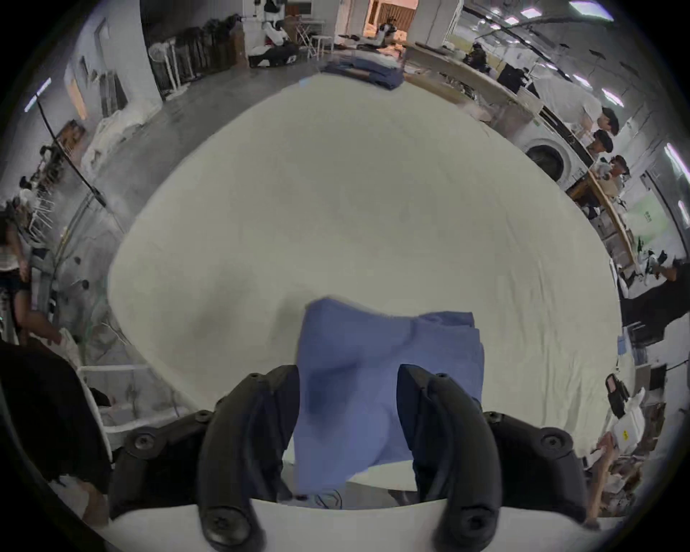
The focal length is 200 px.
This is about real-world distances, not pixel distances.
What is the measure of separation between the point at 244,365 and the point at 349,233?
20.4 centimetres

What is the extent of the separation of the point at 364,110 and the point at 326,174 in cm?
26.6

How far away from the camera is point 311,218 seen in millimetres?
262

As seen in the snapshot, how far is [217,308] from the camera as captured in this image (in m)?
0.210

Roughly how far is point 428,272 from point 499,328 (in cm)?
15.0

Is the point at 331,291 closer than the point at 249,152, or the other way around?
the point at 331,291

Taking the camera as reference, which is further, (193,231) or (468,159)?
(468,159)

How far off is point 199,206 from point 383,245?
0.278m

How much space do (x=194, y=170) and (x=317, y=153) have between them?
226mm

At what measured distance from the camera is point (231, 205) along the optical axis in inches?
10.03

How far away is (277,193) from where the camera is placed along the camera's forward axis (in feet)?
0.882

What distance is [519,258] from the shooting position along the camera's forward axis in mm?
300

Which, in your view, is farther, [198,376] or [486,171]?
[486,171]

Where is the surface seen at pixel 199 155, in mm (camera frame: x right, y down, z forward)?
(-279, -231, 281)

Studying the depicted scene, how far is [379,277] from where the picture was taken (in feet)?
0.810

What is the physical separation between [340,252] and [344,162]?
0.167 meters

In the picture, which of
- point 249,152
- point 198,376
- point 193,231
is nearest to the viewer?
point 198,376

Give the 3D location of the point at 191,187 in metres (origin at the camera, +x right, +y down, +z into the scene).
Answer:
(-0.255, -0.148, 0.256)

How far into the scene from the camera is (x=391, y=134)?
35.7 centimetres

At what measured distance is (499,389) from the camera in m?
0.216

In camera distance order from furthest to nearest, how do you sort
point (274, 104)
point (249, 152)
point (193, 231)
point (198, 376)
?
1. point (274, 104)
2. point (249, 152)
3. point (193, 231)
4. point (198, 376)

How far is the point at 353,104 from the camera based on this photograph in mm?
389

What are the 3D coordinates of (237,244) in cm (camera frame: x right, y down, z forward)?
(-13.8, -4.2, 23.8)
